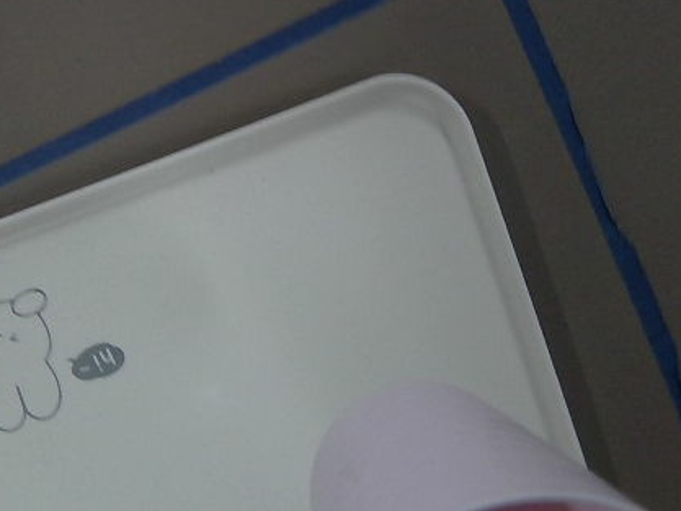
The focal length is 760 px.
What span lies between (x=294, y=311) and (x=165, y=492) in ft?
0.352

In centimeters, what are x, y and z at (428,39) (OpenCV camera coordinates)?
(3.8, -9.2, 32.6)

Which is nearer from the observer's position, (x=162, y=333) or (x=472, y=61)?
(x=472, y=61)

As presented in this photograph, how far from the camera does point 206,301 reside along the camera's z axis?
345 millimetres

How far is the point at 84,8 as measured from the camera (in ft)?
1.083

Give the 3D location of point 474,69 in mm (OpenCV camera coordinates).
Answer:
(57, -79, 327)

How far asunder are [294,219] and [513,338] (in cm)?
10.8

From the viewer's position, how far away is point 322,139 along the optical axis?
0.332 metres

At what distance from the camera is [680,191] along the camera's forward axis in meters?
0.331

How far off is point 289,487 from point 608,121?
0.213 m

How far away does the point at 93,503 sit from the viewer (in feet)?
1.183

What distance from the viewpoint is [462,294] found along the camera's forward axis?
33.9 cm

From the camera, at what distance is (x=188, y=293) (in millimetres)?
344

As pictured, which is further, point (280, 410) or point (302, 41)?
point (280, 410)

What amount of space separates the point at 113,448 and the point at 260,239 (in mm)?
123

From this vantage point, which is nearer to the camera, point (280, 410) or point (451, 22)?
point (451, 22)

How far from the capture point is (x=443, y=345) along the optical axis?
1.123ft

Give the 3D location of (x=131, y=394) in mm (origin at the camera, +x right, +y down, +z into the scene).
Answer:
(-98, 65, 352)

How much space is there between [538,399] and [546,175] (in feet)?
0.318

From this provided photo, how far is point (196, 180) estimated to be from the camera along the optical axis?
33.7 centimetres

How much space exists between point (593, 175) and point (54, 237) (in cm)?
24.1
